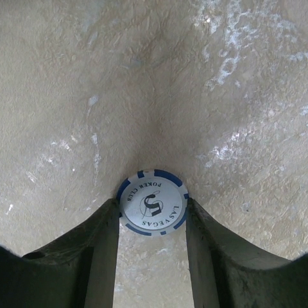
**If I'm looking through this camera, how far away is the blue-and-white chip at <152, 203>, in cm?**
Approximately 14.6 cm.

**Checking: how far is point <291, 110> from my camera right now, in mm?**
Approximately 131 mm.

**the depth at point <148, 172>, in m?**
Roughly 0.141 m.

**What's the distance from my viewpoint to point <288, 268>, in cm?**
About 4.1 cm from the camera.

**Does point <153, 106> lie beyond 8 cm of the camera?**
Yes

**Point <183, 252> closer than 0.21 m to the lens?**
Yes

